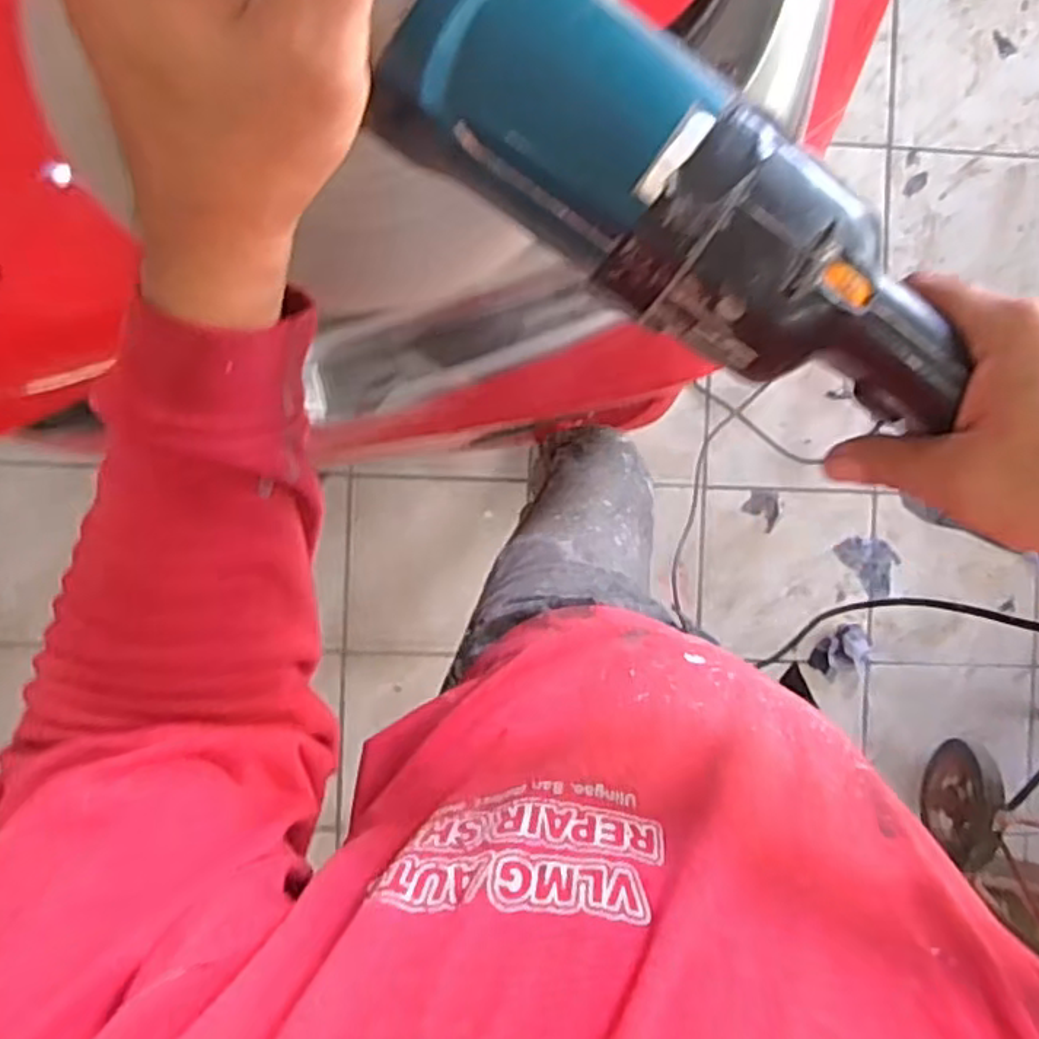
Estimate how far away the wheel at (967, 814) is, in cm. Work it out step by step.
Edge pixels: (981, 747), (962, 871)
Real size ≈ 20.5 cm
Size in the image = √((981 − 962)² + (871 − 747)²) = 125 px
Focal length ≈ 840 px
Distance from the camera = focal length × real size / size in the image = 840 × 20.5 / 125 = 137.8 cm
